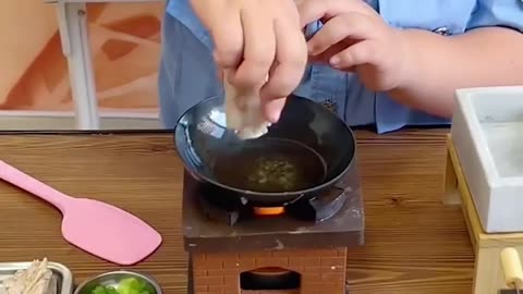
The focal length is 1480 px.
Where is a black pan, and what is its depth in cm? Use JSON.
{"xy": [270, 154], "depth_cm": 101.4}
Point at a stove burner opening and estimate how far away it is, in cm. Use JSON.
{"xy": [270, 280], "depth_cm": 98.3}
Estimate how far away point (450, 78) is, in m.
1.195
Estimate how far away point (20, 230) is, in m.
1.079
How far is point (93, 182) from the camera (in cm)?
112.9
